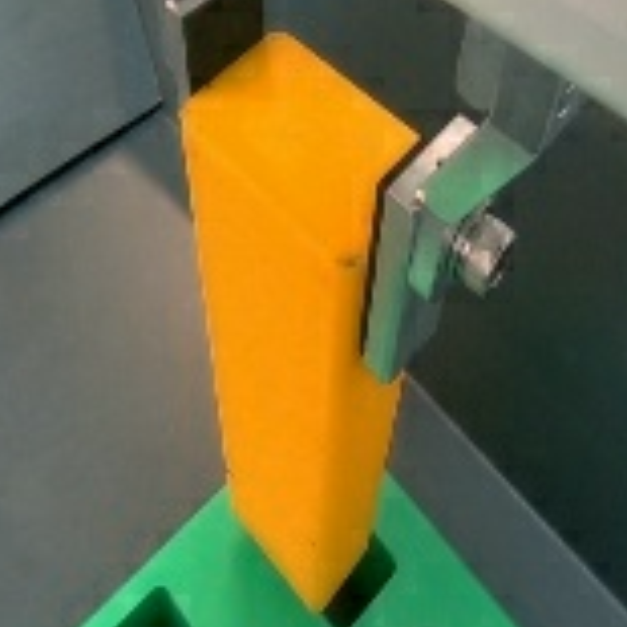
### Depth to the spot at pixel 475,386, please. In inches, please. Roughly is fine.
13 in.

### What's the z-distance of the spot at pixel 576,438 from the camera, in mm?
Looks like 307 mm.

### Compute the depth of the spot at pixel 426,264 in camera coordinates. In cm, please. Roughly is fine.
It's roughly 12 cm from the lens.

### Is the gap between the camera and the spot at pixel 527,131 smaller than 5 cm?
No

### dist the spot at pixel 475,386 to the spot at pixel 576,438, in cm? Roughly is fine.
~5 cm

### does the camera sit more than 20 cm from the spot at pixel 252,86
No

